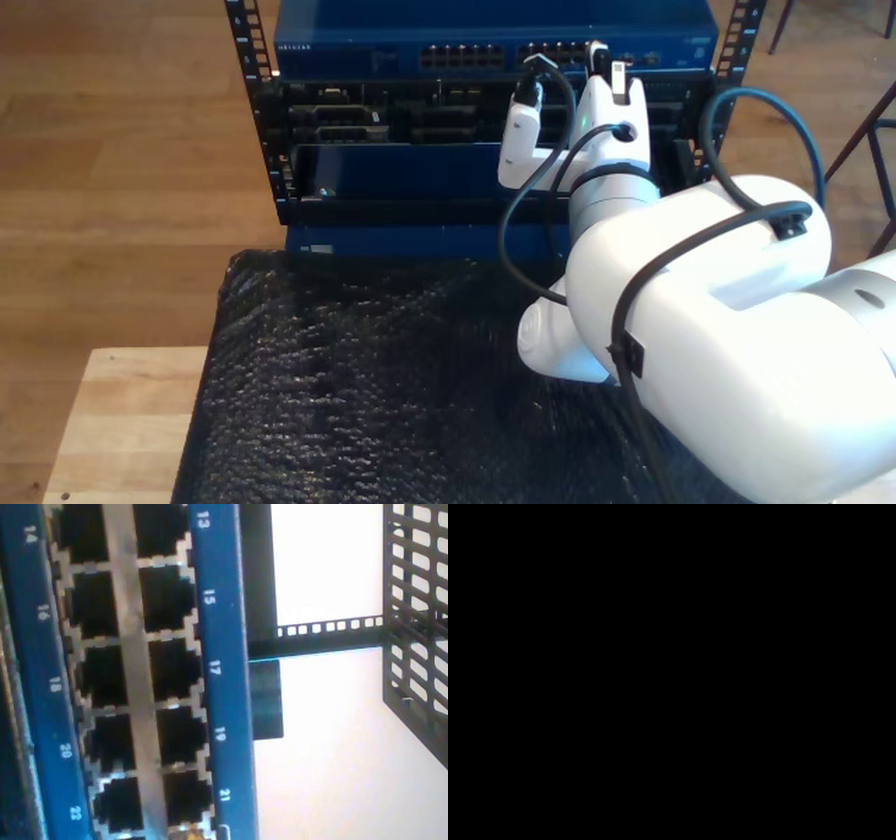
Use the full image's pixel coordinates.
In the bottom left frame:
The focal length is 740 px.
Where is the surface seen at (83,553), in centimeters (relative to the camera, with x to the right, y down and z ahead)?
(-2.6, -2.2, 14.1)

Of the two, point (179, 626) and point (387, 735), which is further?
point (387, 735)

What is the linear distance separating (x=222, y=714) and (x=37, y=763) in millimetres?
39

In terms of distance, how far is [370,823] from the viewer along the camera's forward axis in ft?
10.88

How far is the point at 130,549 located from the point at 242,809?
59mm

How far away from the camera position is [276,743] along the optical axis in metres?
3.09

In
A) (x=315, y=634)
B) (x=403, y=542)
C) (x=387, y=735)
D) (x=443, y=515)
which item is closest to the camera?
(x=443, y=515)

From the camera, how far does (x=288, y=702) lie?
3.04m

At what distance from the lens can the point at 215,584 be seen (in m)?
0.14

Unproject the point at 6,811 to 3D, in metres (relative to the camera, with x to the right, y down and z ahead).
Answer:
(-0.042, 0.027, 0.141)

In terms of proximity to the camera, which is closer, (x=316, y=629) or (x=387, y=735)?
(x=316, y=629)

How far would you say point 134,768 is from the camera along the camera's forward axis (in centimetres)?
15.3

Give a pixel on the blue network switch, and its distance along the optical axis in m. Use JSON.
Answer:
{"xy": [125, 663], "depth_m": 0.146}

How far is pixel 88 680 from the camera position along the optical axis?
14.8 centimetres

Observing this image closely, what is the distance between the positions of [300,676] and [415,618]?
98.54 inches

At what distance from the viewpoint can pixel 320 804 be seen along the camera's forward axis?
3188 millimetres

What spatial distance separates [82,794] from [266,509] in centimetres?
243.4

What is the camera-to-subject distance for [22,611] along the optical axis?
0.14 metres
